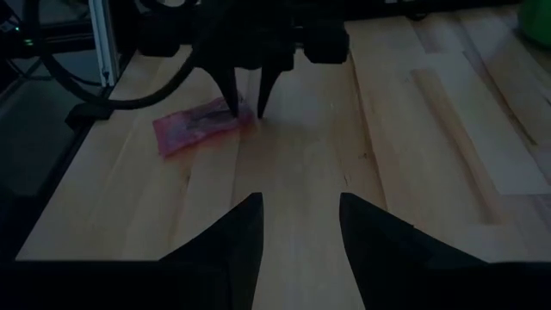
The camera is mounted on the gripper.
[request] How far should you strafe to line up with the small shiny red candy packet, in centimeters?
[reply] Left: 11.4 cm
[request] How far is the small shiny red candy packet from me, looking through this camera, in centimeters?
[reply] Approx. 32.2 cm
